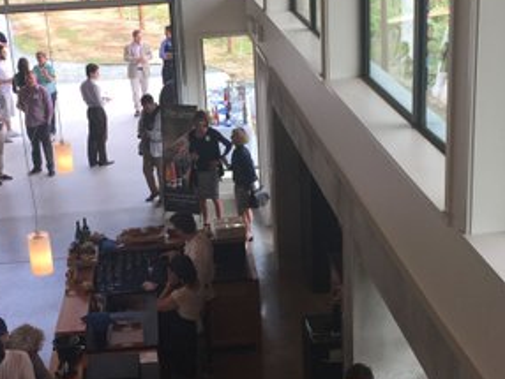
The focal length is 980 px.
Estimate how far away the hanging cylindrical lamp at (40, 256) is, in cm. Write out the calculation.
Opposite edges: (39, 230), (43, 276)
Real size ≈ 37.0 cm
Apparent size = sqrt((43 - 39)^2 + (276 - 230)^2) = 46 px
Depth = focal length * real size / apparent size = 980 * 37.0 / 46 = 788.3 cm
